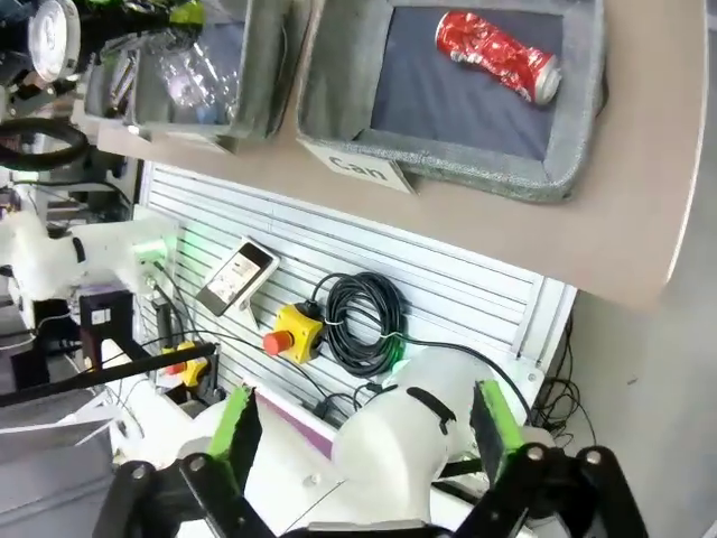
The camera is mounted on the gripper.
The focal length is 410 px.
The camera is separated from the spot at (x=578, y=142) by 26.6 centimeters.
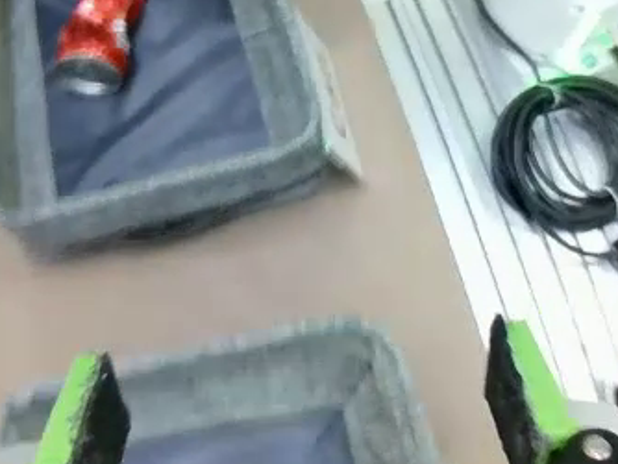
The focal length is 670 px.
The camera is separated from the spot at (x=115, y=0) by 47.3 centimeters.
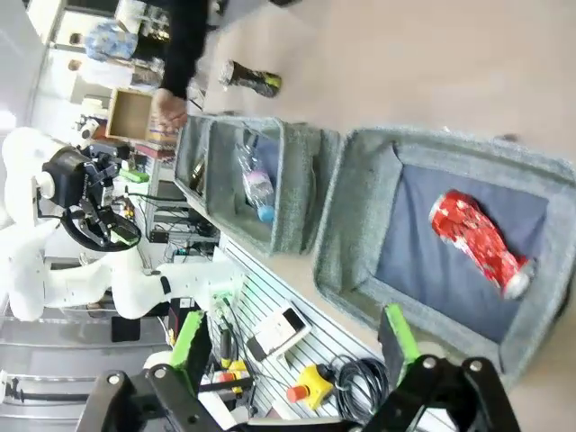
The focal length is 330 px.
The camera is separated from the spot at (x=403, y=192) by 40.5 centimeters.
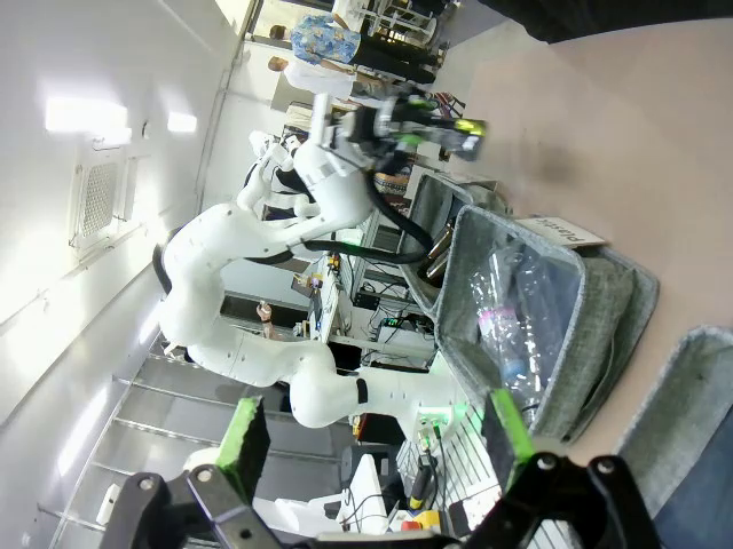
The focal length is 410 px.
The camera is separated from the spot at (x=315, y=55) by 350.0 centimeters.
